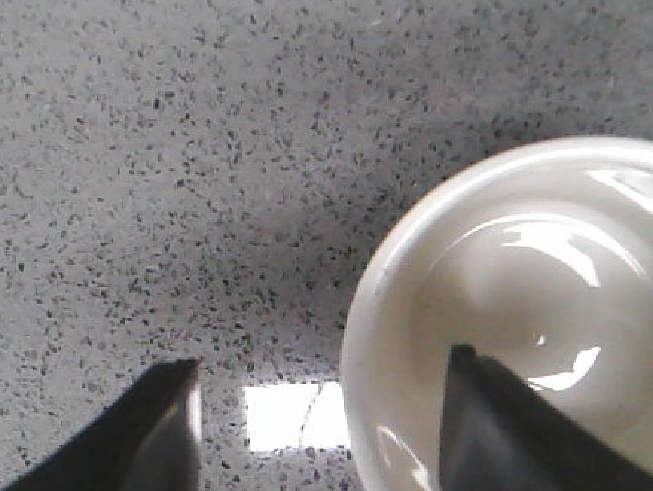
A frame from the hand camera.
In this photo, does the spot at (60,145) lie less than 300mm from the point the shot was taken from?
yes
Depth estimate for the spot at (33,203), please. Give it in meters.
That's 0.249m.
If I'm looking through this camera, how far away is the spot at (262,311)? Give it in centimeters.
Estimated at 23.7cm.
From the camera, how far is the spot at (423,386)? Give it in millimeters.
I'd say 220mm.
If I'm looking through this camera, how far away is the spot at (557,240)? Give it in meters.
Looks like 0.217m.
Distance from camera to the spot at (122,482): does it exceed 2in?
yes
